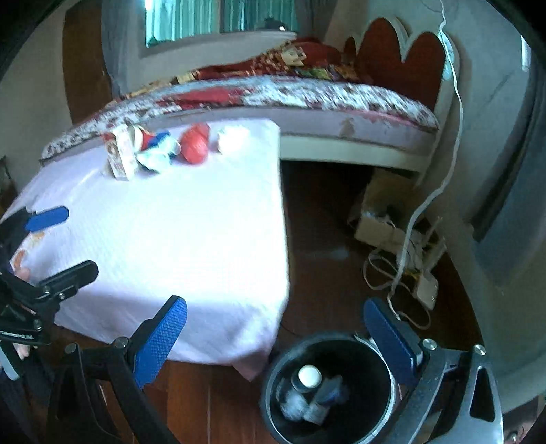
the white wad located at (232, 137) camera depth - 0.397 meters.
the white router located at (425, 291) vs the cardboard box located at (375, 218) nearer - The white router.
camera-to-black bin located at (327, 387) distance - 0.370 meters.
depth to the bed located at (306, 98) - 0.595 meters.
the carton located at (121, 158) depth estimate - 0.320 meters.
dist the spot at (332, 408) to the carton located at (121, 158) - 0.714 meters.
camera-to-spot at (332, 408) distance - 0.341 meters.
